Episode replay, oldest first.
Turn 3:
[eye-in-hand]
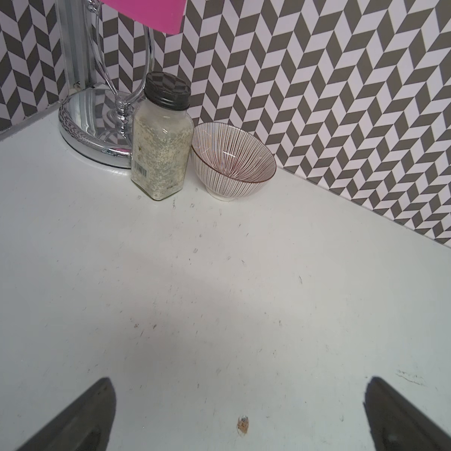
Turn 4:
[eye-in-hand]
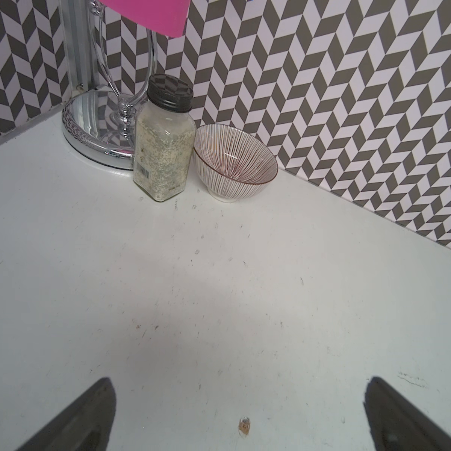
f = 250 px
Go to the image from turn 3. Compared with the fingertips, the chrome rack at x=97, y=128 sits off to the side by 17 cm to the left.
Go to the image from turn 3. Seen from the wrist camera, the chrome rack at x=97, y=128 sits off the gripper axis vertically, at 7 cm up.
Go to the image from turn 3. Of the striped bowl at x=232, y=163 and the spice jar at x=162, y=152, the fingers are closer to the spice jar.
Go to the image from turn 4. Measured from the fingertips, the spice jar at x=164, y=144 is 23 cm away.
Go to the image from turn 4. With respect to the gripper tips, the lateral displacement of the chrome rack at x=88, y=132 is 18 cm to the left.
